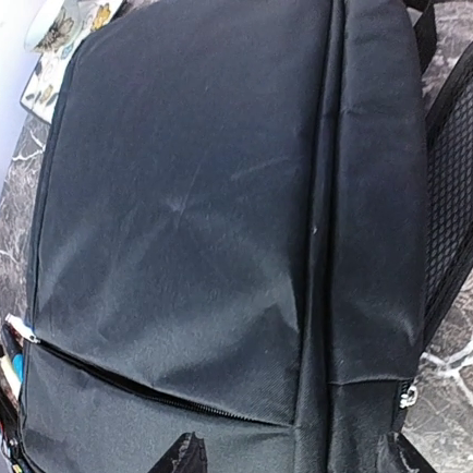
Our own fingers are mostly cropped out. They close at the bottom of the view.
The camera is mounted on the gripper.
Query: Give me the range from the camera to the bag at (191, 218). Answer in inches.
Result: roughly 6.8 inches
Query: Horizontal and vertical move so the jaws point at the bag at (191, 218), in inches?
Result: 1.9 inches to the left, 1.2 inches up
